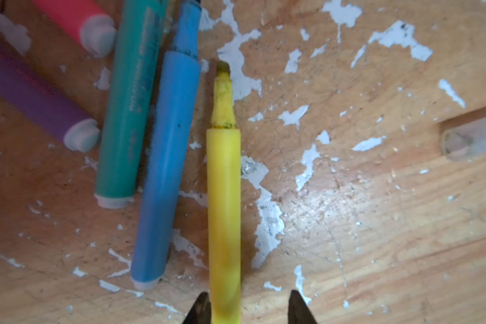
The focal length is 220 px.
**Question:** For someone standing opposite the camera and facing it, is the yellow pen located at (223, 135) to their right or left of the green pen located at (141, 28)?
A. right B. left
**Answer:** B

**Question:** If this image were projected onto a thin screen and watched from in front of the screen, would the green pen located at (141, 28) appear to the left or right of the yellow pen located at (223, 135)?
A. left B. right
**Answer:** A

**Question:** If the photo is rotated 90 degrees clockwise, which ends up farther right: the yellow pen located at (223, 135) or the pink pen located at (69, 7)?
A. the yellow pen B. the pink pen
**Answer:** B

